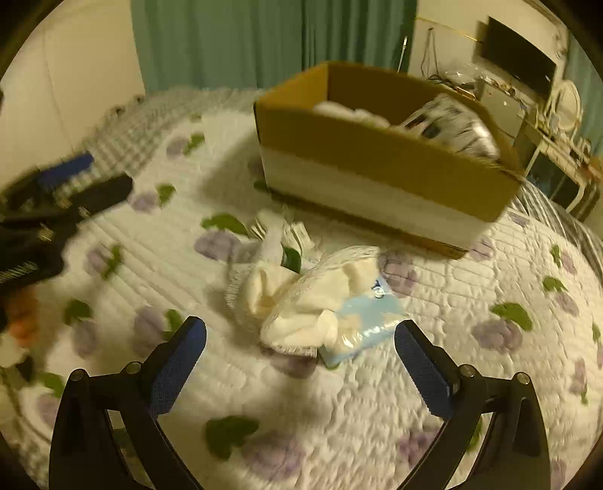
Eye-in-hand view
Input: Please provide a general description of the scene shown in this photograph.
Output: The photograph shows a bed covered with a quilted, floral-patterned spread, on which an open box and a small pile of soft cream and white items with a light blue packet are placed. Two dark gripper jaws extend into the foreground, and part of another dark device is visible at the left. Green curtains, a wall-mounted screen and a small table with a fan stand in the background.
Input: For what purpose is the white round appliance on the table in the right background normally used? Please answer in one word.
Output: Cooling
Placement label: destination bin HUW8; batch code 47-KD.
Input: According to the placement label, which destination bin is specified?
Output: Bin HUW8
Input: Calculate the distance from the printed plastic pack @ (452, 124) to the light blue packet @ (368, 315). Measure in millimeters. Answer in a sentence.
Output: The direct distance between the printed plastic pack @ (452, 124) and the light blue packet @ (368, 315) works out to 184 mm.
Input: Depth ordering question: the cardboard box @ (377, 158) in front of the point at (185, 67) relative to the camera? Yes or no?
Output: yes
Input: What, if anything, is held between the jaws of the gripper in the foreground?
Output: Nothing; the jaws are open.
Input: Quick one: depth of the light blue packet @ (368, 315) in millimeters? Answer in a sentence.
Output: From where the picture was taken, the light blue packet @ (368, 315) is about 173 mm away.
Input: Need depth of the point at (156, 357) from the camera. Measure in millimeters. Answer in a sentence.
Output: Along the camera's viewing axis, the point at (156, 357) is 69 mm out.
